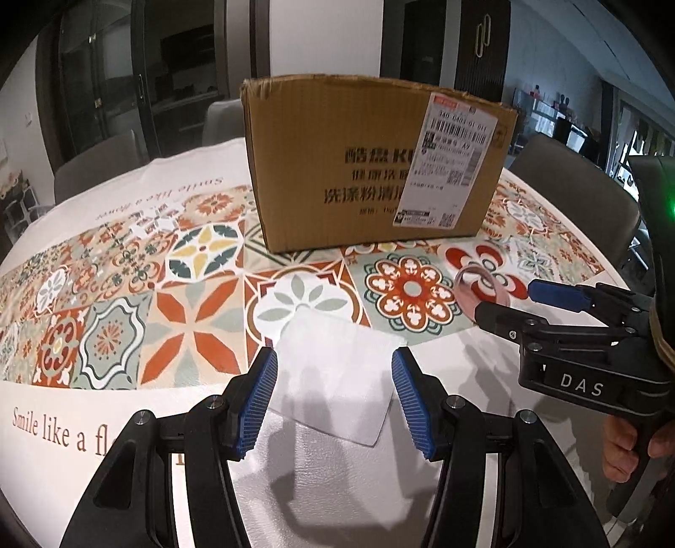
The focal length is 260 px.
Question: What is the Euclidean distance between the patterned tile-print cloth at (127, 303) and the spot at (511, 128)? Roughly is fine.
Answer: 39 cm.

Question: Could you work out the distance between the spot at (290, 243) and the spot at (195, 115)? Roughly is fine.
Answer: 330 cm.

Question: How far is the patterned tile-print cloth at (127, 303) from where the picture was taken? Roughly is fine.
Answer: 19 cm.

